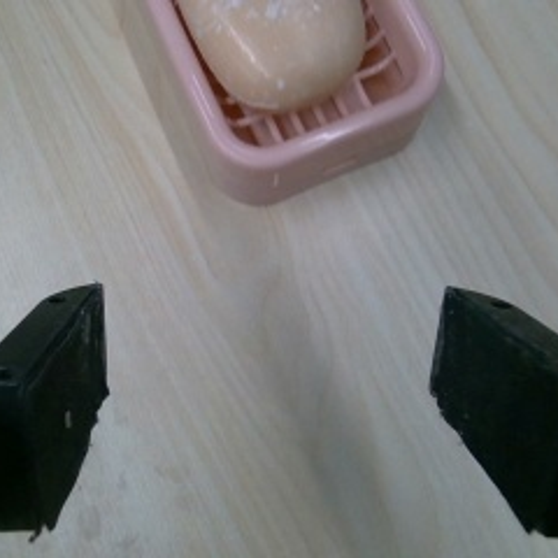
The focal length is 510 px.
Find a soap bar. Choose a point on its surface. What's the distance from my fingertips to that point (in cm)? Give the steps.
Where the fingertips would meet: pixel (260, 308), depth ≈ 11.2 cm
Soap bar: pixel (280, 47), depth ≈ 16.2 cm
Ahead = object depth - fingertip depth = 16.2 - 11.2 = 5.0 cm
Right of the fingertips ≈ 1.0 cm
Down from the fingertips ≈ -8.1 cm
Distance = √(ahead² + right² + down²) = √(5.0² + 1.0² + (-8.1)²) = 9.6 cm
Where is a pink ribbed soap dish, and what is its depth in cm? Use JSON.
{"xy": [263, 154], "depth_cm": 16.4}
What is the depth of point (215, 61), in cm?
17.1
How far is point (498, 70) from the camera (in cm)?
20.1
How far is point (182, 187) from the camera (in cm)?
20.0
